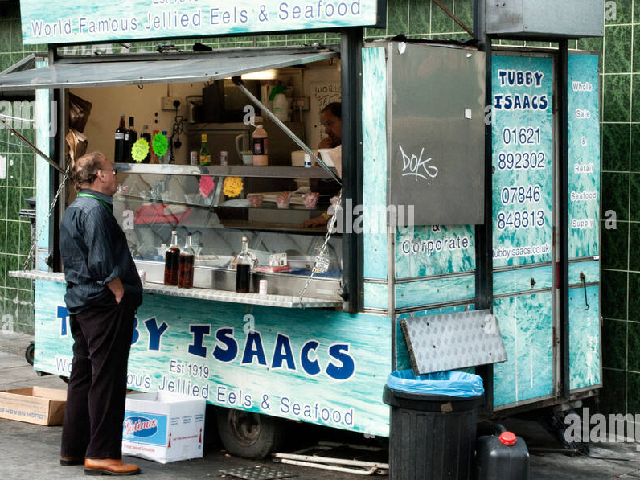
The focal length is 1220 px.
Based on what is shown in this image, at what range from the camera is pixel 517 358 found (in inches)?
303

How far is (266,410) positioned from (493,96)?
7.98ft

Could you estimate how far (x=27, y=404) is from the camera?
892 centimetres

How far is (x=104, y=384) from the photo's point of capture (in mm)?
7423

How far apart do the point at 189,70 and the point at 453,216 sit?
186 centimetres

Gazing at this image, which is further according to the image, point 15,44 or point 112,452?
point 15,44

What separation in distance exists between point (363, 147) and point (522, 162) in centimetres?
117

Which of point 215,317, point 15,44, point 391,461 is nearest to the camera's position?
point 391,461

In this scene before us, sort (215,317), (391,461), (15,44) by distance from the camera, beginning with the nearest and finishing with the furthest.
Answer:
(391,461)
(215,317)
(15,44)

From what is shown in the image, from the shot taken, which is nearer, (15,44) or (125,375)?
(125,375)

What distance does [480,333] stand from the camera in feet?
24.2

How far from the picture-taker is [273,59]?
7.39m

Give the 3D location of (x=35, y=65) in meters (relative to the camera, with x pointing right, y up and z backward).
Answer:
(-2.20, 1.35, -9.60)

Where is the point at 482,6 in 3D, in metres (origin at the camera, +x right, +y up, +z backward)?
(0.99, 1.42, -7.38)

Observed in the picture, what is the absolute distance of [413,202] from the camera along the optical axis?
706cm

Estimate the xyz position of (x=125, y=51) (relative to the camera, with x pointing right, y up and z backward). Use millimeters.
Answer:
(-1486, 1435, -9404)

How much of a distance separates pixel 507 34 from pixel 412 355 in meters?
2.07

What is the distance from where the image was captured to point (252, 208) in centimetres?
858

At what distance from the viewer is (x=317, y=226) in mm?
8088

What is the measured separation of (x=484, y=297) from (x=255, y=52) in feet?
6.94

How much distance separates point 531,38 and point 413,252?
162 centimetres

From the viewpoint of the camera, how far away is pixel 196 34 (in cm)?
784
